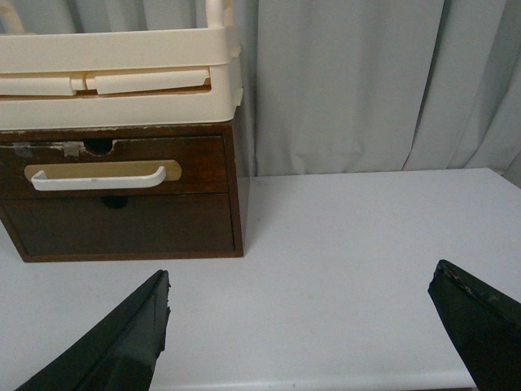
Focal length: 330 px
TCP to the drawer seen at [107, 227] along tool axis = 12 in
side shift to align with the drawer seen at [107, 227] = left by 9 in
